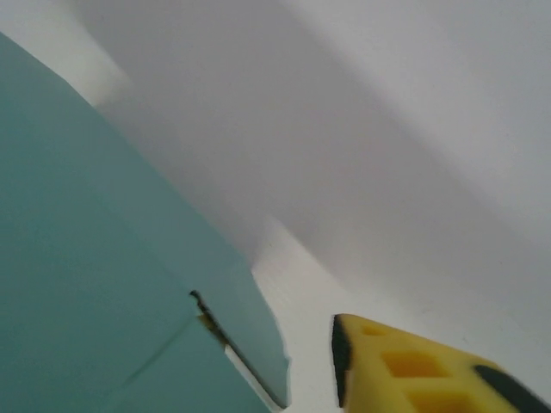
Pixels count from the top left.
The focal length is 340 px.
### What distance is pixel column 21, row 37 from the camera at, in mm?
228 mm

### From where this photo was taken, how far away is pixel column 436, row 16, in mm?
221 mm

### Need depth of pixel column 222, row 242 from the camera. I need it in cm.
21.0 cm

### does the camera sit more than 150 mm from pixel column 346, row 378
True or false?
false

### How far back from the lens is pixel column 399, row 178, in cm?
21.3 cm

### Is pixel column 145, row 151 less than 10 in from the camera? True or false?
true

